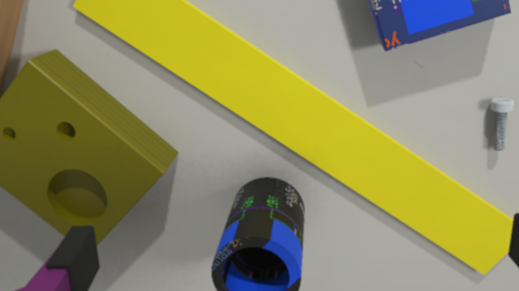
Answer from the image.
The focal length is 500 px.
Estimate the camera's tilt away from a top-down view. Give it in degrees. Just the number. 23
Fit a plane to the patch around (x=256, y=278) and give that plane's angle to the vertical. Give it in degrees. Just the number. 0
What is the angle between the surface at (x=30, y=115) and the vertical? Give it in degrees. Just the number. 90
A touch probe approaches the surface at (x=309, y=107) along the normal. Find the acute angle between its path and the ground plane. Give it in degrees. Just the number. 90
